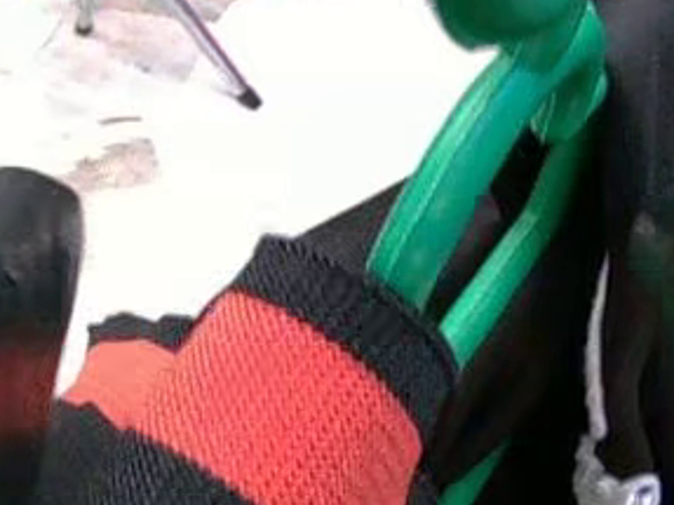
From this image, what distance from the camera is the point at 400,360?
10.5 centimetres

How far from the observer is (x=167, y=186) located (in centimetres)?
113.3

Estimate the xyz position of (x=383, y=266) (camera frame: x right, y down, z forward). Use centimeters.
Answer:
(0.5, 0.2, 11.1)

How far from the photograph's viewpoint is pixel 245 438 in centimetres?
9.5

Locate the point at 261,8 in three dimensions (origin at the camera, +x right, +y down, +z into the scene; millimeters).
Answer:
(-106, -345, 1316)

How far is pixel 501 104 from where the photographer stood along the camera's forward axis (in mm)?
113

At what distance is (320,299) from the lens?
106 mm

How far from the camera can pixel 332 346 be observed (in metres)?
0.10

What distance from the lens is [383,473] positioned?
101mm

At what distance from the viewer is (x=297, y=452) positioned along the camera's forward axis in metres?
0.10

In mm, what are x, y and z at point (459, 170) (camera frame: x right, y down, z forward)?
(14, -10, 112)

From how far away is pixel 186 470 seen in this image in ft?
0.30
